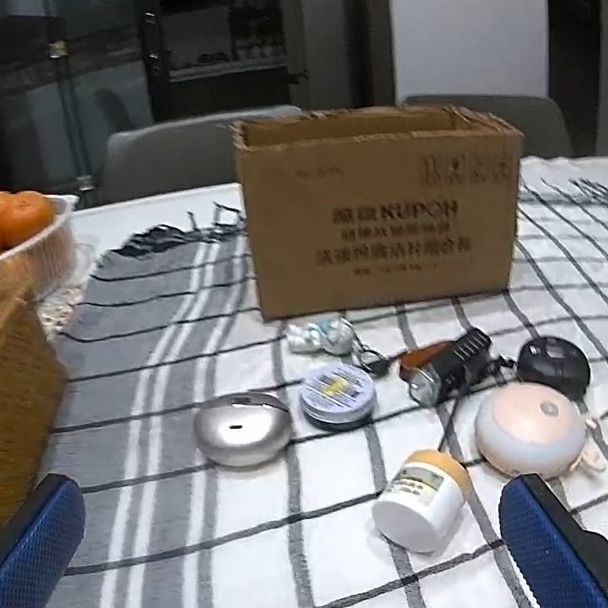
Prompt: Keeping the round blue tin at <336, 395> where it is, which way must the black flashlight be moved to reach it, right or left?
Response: left

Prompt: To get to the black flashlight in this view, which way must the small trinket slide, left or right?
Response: right

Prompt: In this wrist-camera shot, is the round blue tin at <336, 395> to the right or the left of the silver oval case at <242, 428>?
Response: right

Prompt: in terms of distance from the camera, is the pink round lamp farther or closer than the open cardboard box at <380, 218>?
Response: closer

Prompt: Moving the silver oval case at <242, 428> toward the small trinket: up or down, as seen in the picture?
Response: up

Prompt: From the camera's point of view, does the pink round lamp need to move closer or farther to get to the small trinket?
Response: farther

